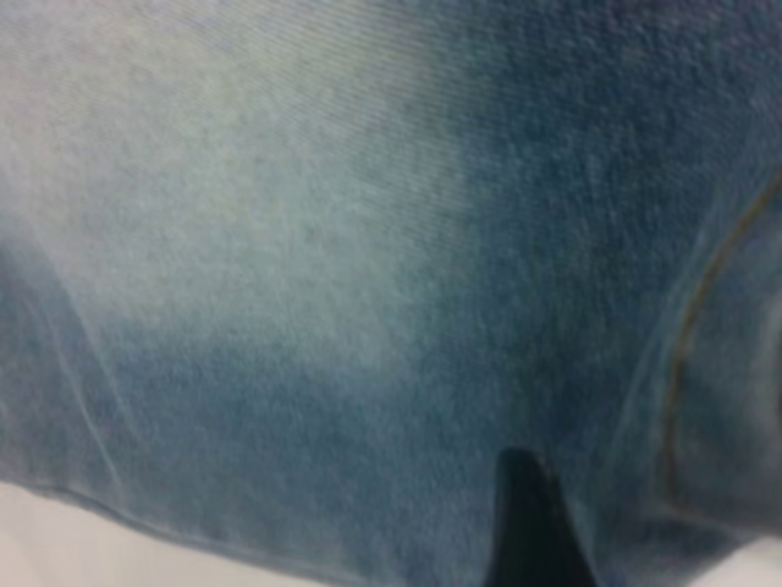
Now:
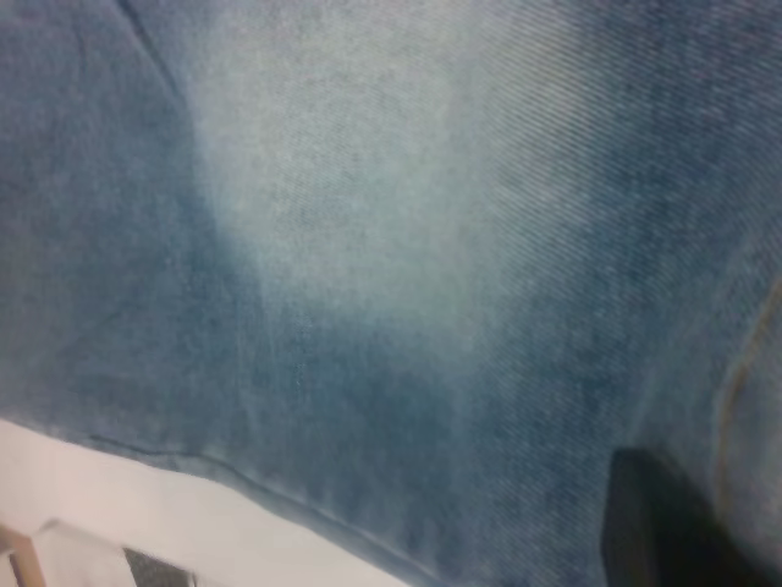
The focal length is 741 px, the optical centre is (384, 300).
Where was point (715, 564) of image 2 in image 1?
on the gripper
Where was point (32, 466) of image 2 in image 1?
out of view
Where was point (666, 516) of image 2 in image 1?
on the gripper
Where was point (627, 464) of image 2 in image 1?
on the gripper
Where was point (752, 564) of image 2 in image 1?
on the gripper
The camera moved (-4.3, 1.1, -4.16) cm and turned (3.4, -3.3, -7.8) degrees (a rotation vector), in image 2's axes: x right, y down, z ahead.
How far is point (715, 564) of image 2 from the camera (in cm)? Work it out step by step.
Same point in image 1: it moves with the camera, so can't triangulate
Depth by eye ≈ 9.0 cm
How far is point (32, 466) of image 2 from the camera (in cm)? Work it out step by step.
Same point in image 1: out of view, so can't triangulate
Depth by eye ≈ 44.1 cm
